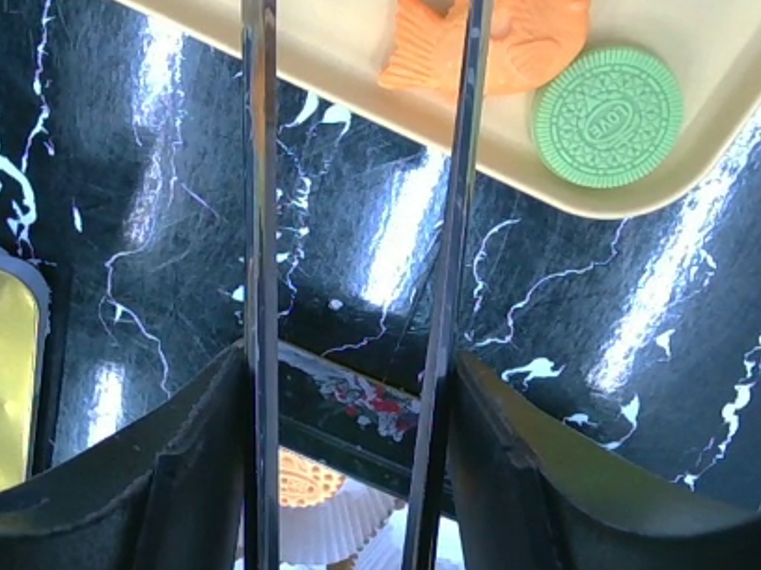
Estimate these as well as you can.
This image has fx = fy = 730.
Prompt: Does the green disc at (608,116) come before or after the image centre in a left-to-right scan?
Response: after

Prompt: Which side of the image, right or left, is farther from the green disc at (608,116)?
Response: left

